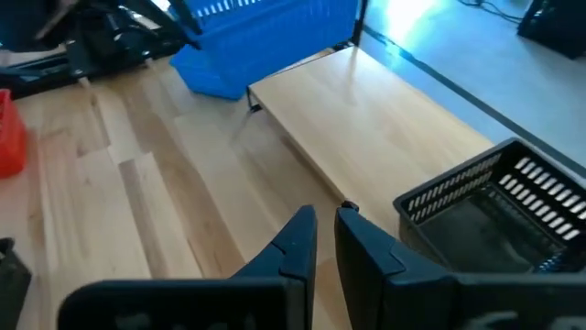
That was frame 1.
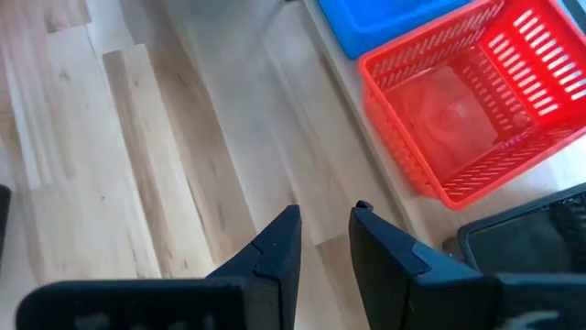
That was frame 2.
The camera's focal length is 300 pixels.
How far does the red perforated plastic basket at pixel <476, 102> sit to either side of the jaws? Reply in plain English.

With respect to the gripper tips, the lateral displacement of the red perforated plastic basket at pixel <476, 102> is 15 centimetres to the right.

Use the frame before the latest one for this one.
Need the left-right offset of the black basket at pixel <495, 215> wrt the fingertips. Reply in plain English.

The horizontal offset in the image from the tool tip to the black basket at pixel <495, 215> is 19 centimetres to the right.

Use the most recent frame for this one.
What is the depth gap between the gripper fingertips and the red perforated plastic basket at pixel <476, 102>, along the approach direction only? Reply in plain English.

Along the tool axis, the red perforated plastic basket at pixel <476, 102> sits beyond the tool tip by 17 centimetres.

